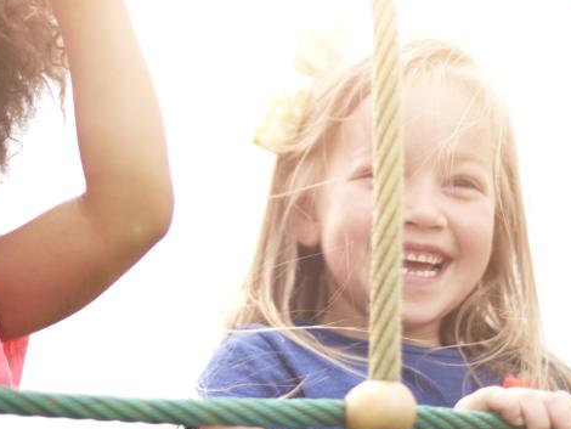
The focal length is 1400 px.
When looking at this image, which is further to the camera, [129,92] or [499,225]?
[499,225]

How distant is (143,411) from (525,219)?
25.2 inches

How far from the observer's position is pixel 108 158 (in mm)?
1052

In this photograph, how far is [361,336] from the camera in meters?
1.31

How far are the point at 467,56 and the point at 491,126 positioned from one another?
0.32 feet

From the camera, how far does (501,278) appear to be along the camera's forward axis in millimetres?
1397

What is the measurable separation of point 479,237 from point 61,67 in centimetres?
42

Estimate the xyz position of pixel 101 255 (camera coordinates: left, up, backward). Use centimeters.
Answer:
(14, -3, -109)

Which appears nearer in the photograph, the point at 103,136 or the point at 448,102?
the point at 103,136

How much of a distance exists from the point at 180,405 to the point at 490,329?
1.91ft

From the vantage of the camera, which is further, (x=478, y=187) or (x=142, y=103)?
(x=478, y=187)

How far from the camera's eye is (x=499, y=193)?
1372 mm

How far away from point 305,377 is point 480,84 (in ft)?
1.19

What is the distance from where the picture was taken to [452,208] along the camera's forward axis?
129cm

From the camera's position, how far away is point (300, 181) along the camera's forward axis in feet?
4.50

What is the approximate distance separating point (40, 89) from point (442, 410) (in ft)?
1.84

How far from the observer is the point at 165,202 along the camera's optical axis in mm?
1079

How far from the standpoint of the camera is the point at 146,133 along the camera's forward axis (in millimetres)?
1058

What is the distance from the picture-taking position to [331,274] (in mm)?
1345

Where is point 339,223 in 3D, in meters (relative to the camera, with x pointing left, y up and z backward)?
(-0.05, -0.01, -1.30)

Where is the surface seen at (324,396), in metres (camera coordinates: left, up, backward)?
(-0.03, -0.16, -1.22)
